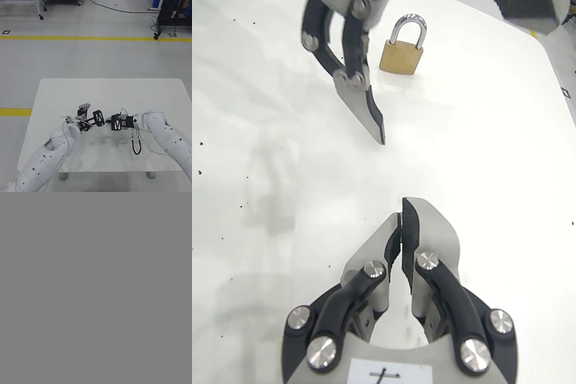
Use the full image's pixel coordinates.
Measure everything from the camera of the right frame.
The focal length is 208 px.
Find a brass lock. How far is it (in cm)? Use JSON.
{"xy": [403, 56], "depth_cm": 24.0}
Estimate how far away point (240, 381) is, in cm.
12.6
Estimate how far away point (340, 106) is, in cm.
21.9
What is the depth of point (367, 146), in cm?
21.3
